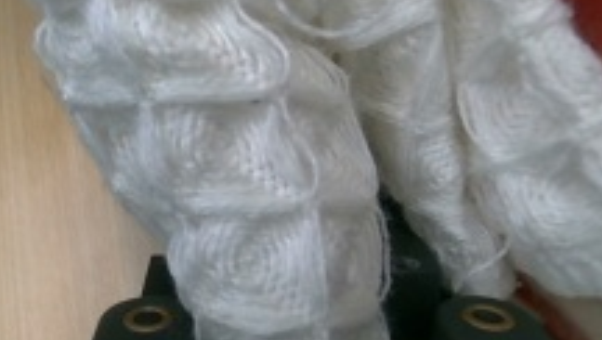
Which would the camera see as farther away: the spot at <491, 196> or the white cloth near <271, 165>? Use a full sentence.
Out of the spot at <491, 196> and the white cloth near <271, 165>, the one further from the camera is the spot at <491, 196>.
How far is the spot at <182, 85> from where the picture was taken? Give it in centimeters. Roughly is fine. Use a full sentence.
In this image, the depth of the spot at <182, 85> is roughly 7 cm.
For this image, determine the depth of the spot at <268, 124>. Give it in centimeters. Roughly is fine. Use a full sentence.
In camera coordinates, the spot at <268, 124> has a depth of 7 cm.
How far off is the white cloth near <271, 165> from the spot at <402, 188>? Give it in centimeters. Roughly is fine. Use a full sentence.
A straight line from the spot at <402, 188> to the white cloth near <271, 165> would be 3 cm long.
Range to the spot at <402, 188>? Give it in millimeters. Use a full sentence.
From the lens, the spot at <402, 188> is about 90 mm away.
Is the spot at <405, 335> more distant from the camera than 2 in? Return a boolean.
True
